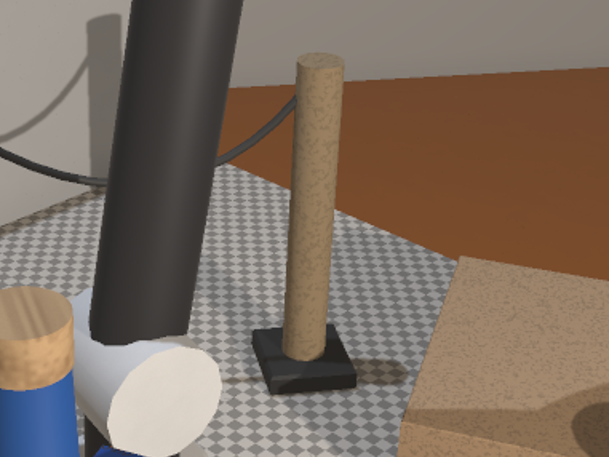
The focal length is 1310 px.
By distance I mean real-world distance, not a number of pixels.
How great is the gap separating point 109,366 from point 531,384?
26.5 cm

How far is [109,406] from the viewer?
25.92 inches

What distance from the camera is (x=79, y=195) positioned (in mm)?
1110

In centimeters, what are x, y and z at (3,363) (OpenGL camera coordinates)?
(-8.5, -3.8, -36.5)

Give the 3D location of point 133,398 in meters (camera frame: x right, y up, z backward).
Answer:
(-0.087, -0.087, -0.664)

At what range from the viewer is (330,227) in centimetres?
83.8

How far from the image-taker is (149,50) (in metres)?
0.615

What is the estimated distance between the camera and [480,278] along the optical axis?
2.950 feet

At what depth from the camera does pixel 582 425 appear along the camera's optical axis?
756mm

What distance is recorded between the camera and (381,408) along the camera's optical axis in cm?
86.1

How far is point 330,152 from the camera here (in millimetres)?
810

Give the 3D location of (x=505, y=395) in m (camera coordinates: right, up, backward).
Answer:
(0.117, -0.097, -0.778)

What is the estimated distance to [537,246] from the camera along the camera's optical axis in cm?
289.4

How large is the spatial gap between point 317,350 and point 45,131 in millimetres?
326
